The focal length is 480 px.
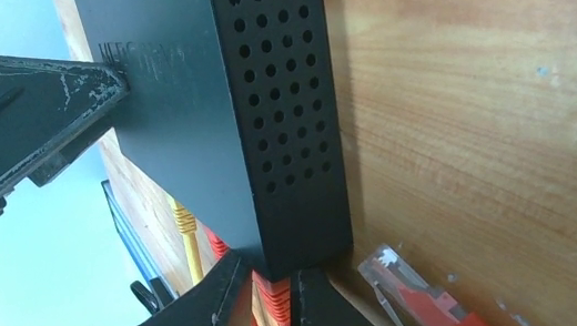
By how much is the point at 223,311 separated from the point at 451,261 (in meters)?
0.045

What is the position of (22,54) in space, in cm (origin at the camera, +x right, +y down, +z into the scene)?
(-28.3, -11.5, 51.1)

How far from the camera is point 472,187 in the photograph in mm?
83

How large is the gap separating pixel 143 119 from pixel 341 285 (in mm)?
96

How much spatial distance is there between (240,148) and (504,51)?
57 mm

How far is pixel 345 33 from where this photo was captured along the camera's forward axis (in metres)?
0.101

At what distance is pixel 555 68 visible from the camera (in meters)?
0.064

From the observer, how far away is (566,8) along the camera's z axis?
6.1 cm

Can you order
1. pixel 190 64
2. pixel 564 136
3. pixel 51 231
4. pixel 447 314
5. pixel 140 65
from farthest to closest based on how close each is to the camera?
pixel 51 231 > pixel 140 65 > pixel 190 64 > pixel 447 314 > pixel 564 136

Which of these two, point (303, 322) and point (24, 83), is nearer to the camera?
point (303, 322)

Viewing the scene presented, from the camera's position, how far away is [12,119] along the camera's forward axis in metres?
0.171

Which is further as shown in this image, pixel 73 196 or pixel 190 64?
pixel 73 196

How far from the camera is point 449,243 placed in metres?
0.092

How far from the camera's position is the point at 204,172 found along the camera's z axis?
0.134 m

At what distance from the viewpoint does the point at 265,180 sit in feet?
0.360

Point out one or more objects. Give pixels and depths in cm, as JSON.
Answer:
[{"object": "loose red plug", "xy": [426, 299], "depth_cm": 9.9}]

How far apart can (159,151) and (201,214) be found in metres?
0.036

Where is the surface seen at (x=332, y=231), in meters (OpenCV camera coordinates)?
(0.011, 0.017, 0.120)
